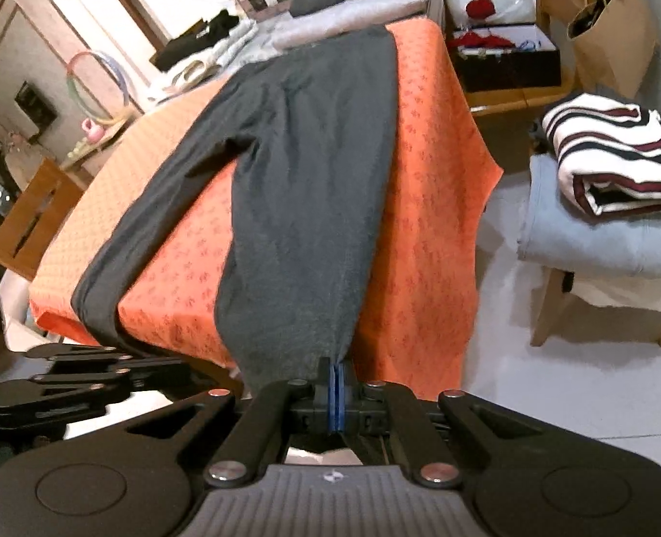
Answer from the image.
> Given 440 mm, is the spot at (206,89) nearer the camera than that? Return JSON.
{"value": false}
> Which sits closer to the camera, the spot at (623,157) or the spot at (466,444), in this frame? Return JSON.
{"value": "spot at (466,444)"}
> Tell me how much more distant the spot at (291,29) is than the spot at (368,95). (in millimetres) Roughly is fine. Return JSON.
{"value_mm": 249}
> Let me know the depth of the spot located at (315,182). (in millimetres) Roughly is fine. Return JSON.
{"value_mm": 319}
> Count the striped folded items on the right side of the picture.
One striped item
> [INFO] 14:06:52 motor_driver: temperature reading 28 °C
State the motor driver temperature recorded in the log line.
The recorded motor driver temperature is 28 °C.
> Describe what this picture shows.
A black gripper is in front of a pair of dark grey trousers laid out on a table with an orange cover, with folded clothes and other household items around it.
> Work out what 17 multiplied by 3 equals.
17 multiplied by 3 equals 51.
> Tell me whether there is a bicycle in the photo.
No, there is no bicycle in the photo.
